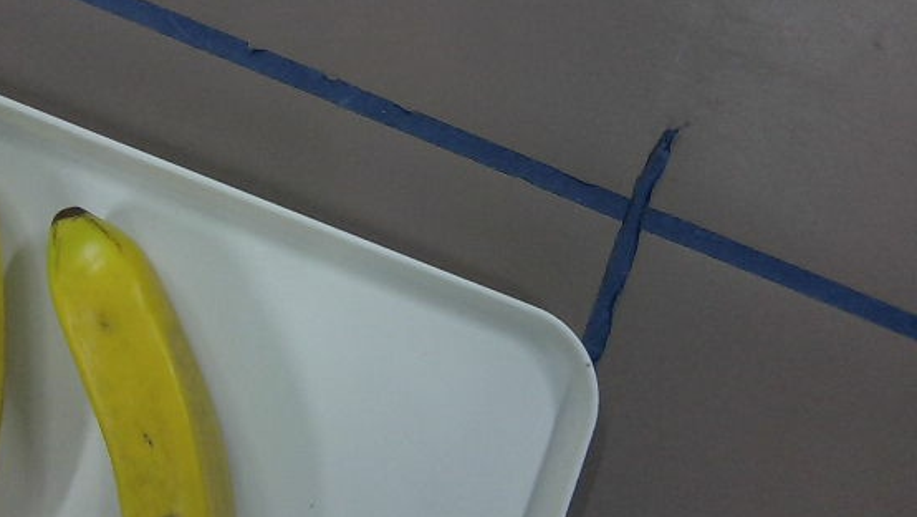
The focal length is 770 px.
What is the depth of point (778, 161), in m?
0.315
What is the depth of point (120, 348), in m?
0.247
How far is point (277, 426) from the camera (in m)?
0.280
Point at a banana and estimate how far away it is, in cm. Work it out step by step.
Pixel: (153, 408)
Edge pixels: (96, 417), (205, 391)
Size in the image = sqrt((205 - 96)**2 + (417 - 391)**2) = 112 px
Real size ~ 3.6 cm
Depth = focal length * real size / size in the image = 770 * 3.6 / 112 = 24.8 cm
